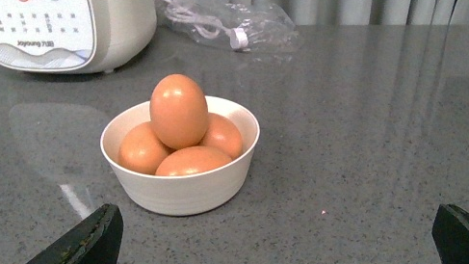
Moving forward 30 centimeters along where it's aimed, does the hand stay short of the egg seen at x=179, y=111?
No
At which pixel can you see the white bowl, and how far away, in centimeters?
x=176, y=195, 24.8 centimeters
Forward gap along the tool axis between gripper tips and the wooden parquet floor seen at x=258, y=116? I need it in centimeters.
No wooden parquet floor in view
